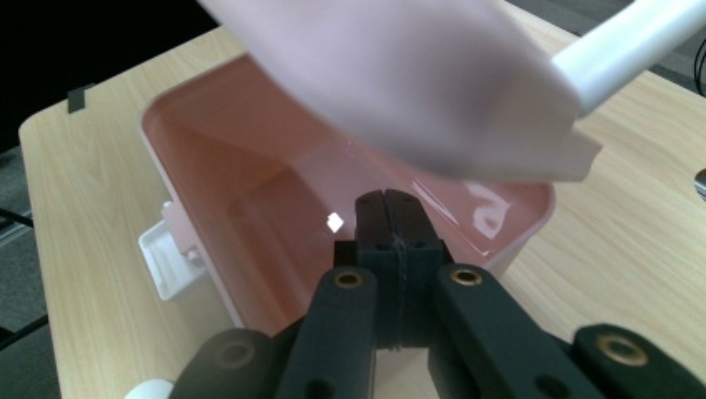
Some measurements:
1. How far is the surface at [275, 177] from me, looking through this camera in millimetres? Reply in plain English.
The surface at [275, 177] has a depth from the camera of 347 mm.
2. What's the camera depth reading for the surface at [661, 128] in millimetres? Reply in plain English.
From where the picture was taken, the surface at [661, 128] is about 327 mm away.
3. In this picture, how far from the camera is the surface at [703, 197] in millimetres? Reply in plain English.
By my estimate, the surface at [703, 197] is 289 mm from the camera.
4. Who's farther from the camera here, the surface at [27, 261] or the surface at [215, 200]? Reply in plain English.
Of the surface at [27, 261] and the surface at [215, 200], the one sitting further away is the surface at [27, 261].
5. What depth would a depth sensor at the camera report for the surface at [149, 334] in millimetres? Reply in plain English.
The image puts the surface at [149, 334] at a depth of 286 mm.
